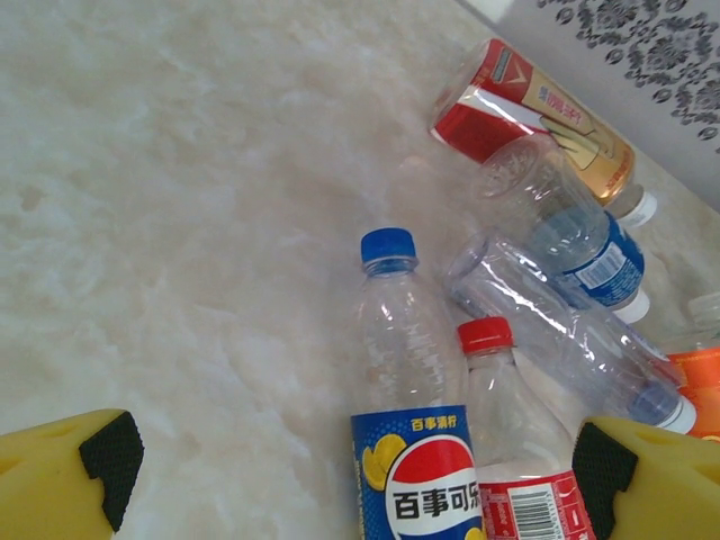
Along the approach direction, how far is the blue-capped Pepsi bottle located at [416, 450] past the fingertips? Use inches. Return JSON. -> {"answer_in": 2.7}
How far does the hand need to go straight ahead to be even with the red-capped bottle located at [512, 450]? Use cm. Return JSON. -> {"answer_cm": 8.8}
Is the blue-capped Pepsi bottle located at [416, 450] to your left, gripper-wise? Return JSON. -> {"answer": false}
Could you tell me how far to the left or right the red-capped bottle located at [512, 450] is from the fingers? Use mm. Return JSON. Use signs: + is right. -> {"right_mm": 77}
